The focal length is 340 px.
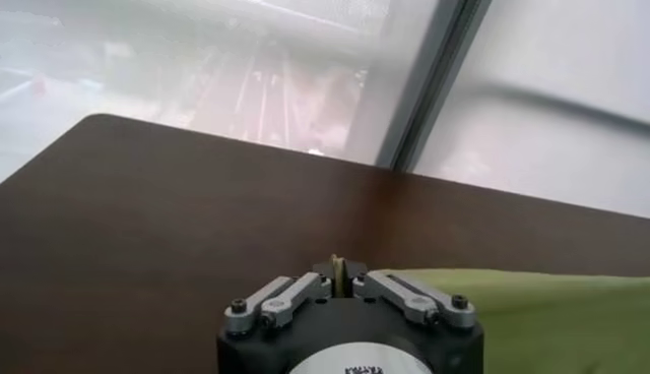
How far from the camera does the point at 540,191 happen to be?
2.949ft
